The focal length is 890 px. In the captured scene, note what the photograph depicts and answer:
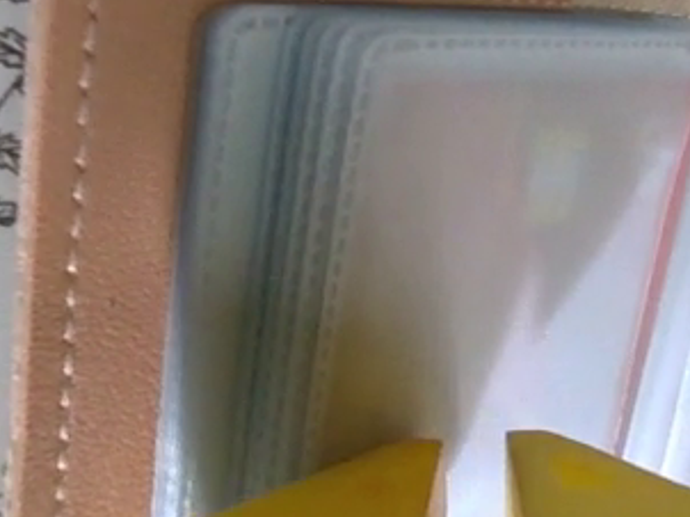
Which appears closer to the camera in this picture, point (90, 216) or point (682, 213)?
point (90, 216)

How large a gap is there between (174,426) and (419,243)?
0.090 feet

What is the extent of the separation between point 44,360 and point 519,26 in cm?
5.2

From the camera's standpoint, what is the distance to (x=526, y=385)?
10.5 centimetres

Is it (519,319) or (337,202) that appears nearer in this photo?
(337,202)

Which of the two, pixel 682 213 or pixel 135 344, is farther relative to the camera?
pixel 682 213

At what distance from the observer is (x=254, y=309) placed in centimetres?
8.2

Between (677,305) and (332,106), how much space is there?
7.3 cm

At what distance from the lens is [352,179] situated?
0.255ft

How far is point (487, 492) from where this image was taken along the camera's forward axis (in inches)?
4.27

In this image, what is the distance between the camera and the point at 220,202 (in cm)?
7.6

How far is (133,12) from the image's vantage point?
68mm

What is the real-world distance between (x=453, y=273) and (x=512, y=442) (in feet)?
0.06

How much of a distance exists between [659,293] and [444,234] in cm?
4.7

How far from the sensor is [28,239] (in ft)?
0.24

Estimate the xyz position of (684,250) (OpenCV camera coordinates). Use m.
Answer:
(0.047, -0.001, 0.120)

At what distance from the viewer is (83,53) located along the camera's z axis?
68 mm

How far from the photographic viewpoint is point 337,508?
0.08 meters

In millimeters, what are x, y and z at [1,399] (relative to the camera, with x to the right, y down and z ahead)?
(-29, 12, 81)

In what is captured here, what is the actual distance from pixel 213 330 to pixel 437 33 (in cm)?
3.3

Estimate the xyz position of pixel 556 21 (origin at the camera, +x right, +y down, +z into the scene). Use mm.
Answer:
(22, -24, 89)
